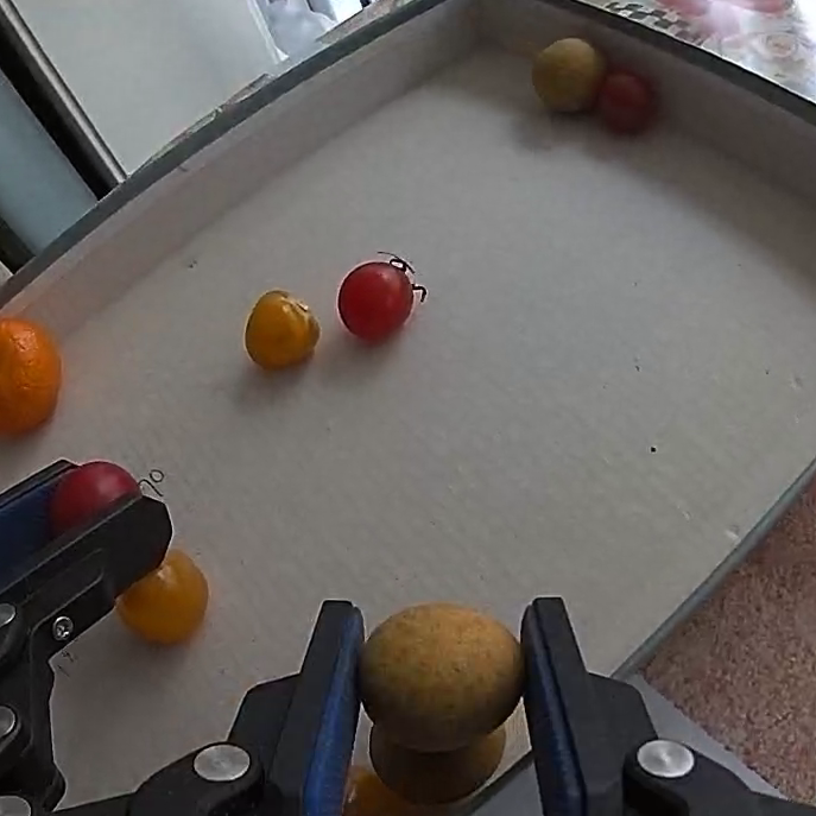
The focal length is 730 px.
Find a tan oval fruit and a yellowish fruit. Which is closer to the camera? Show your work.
Tan oval fruit: pixel (440, 677), depth ≈ 10.4 cm
Yellowish fruit: pixel (571, 65), depth ≈ 21.7 cm
Comparison: 10.4 < 21.7
Closer to the camera: tan oval fruit
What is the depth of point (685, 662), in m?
0.15
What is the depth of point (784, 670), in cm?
14.2
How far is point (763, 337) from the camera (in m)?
0.18
